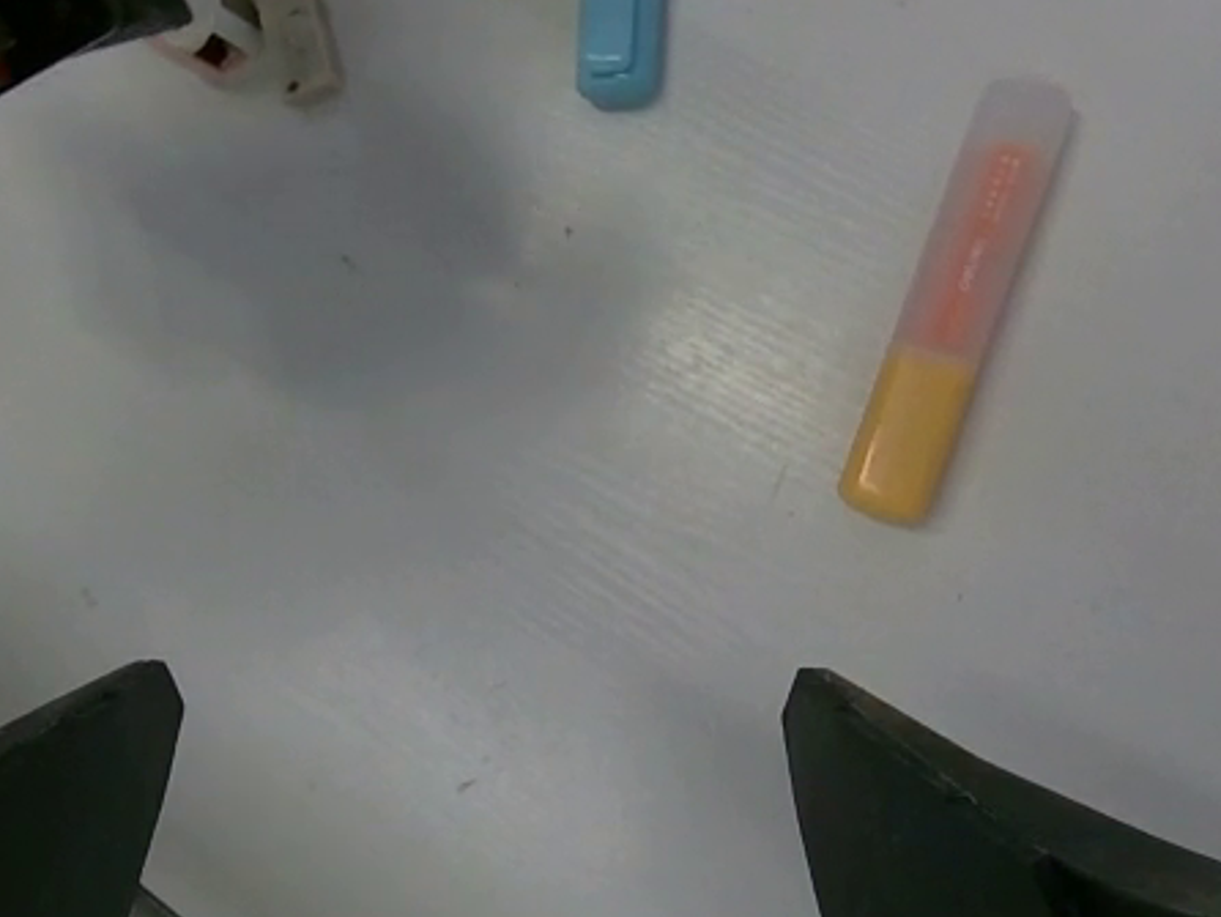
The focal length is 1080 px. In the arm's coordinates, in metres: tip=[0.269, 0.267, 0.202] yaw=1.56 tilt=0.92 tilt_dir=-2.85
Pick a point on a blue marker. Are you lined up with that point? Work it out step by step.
Blue marker: pixel (606, 56)
Where the gripper would land if it went straight down: (729, 615)
Gap right in the picture: about -0.030 m
Gap up in the picture: about 0.162 m
Picture right, in the arm's axes = (cos(yaw), sin(yaw)) = (cos(1.56), sin(1.56)) = (0.011, 1.000)
Picture up, in the arm's axes = (-sin(yaw), cos(yaw)) = (-1.000, 0.011)
Move = gap right * picture right + gap up * picture up = -0.030 * (0.011, 1.000) + 0.162 * (-1.000, 0.011) = (-0.162, -0.028) m
Target = tip + move = (0.269, 0.267) + (-0.162, -0.028) = (0.107, 0.239) m
Length of the move = sqrt((-0.162)^2 + (-0.028)^2) = 0.164 m
Lined up (within 0.02 m)? 0.164 >= 0.02, so no
